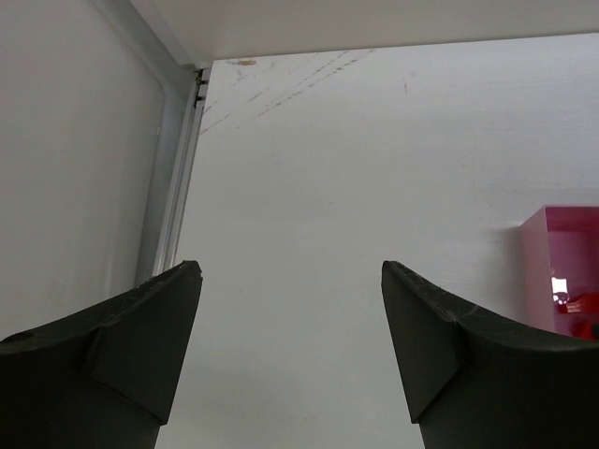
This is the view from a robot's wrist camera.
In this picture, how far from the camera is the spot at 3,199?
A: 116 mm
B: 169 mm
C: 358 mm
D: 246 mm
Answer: C
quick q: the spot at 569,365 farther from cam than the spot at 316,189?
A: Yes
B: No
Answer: B
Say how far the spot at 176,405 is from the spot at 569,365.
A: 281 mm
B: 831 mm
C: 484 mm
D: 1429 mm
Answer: C
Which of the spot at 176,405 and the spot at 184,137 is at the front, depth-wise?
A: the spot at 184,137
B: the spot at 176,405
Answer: B
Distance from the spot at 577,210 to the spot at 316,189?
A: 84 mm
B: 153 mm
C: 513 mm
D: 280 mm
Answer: D
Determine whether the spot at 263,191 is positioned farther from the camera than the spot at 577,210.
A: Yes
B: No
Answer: A
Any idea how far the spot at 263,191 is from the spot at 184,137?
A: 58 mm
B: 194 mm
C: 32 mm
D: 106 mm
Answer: B
